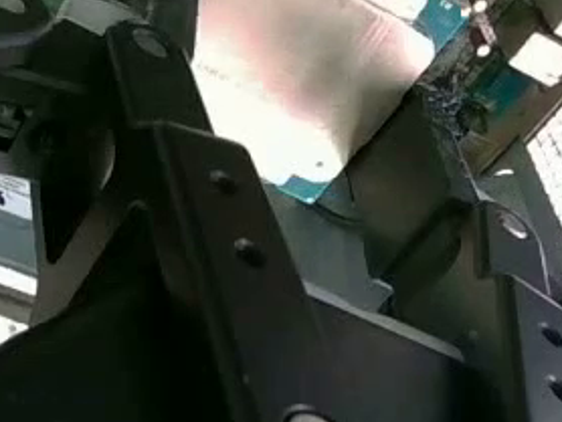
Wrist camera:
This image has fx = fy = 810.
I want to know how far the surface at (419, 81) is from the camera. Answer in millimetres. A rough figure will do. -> 151 mm
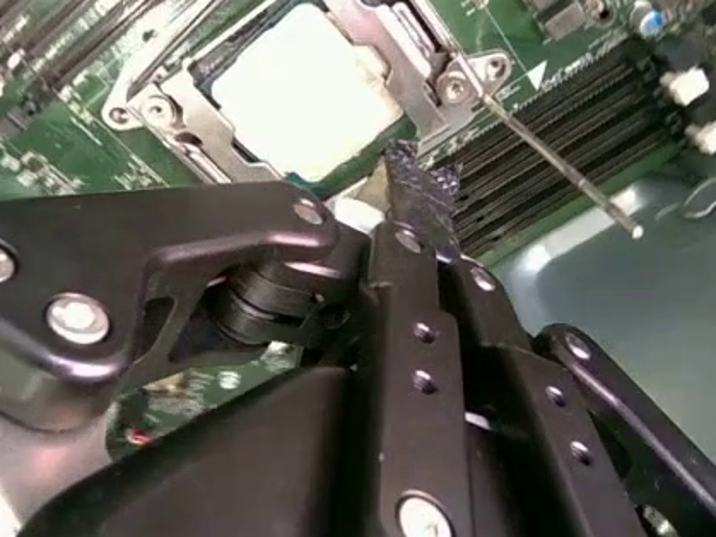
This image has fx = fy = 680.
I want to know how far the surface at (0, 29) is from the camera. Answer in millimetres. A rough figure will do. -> 172 mm
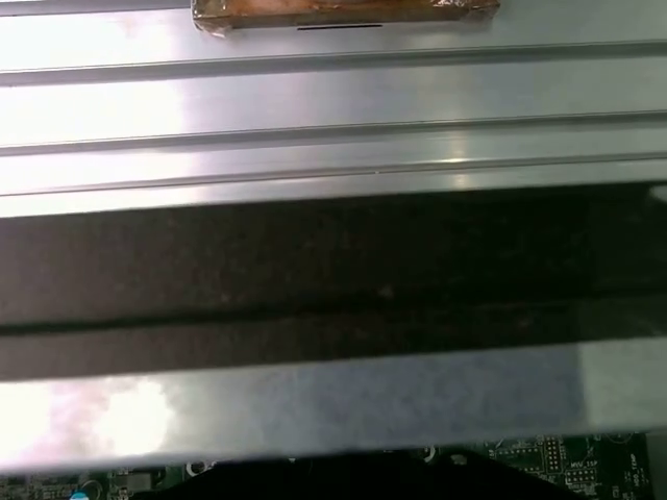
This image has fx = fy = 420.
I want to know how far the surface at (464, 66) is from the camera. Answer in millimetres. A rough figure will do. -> 217 mm
